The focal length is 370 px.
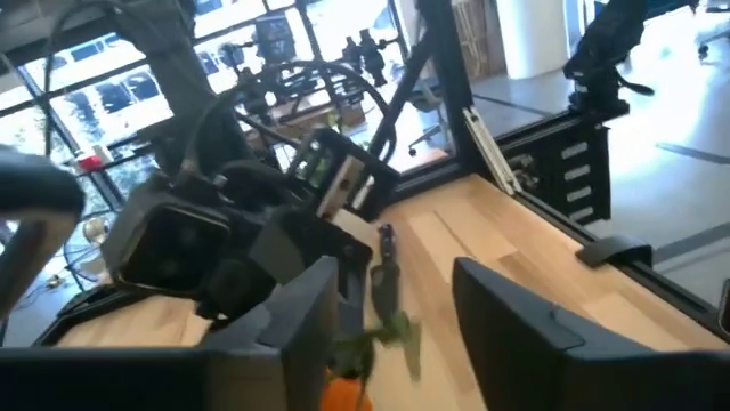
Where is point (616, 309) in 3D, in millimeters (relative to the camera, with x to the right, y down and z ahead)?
(202, 81, 296)

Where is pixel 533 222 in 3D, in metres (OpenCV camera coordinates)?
(0.198, 0.015, 0.440)

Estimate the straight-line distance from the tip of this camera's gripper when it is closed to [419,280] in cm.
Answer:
31.7

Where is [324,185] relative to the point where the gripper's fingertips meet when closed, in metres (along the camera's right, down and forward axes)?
(-0.032, -0.031, 0.080)

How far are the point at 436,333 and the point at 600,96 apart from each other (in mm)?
516

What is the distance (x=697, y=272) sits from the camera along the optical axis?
4.404 ft

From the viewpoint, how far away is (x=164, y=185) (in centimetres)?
18.2

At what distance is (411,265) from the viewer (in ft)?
1.464

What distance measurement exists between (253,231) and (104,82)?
446.2 centimetres

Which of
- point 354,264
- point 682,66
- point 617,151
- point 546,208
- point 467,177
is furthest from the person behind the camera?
point 682,66

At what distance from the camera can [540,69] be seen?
12.877 feet

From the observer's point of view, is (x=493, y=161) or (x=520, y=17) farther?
(x=520, y=17)

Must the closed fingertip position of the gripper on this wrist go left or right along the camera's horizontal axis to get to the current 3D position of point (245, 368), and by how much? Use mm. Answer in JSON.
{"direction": "left", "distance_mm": 24}

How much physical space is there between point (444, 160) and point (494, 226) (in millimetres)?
213

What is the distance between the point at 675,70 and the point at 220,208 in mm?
4225

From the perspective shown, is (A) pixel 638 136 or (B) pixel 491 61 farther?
(B) pixel 491 61

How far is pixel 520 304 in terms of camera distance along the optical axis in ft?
0.244

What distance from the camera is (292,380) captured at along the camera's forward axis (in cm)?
6.1

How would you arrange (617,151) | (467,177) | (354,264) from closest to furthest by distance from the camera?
1. (354,264)
2. (467,177)
3. (617,151)

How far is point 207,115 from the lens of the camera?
0.231 meters

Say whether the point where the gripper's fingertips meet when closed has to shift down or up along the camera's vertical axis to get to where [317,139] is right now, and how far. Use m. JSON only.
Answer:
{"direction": "up", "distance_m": 0.054}

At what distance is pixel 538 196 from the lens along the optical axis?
639 mm

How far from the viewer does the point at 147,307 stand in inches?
22.92

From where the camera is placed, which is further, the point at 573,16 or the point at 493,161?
the point at 573,16

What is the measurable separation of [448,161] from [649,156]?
6.955 feet

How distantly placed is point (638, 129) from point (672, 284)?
2742mm

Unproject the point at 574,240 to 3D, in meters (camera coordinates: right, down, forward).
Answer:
(0.218, 0.033, 0.387)
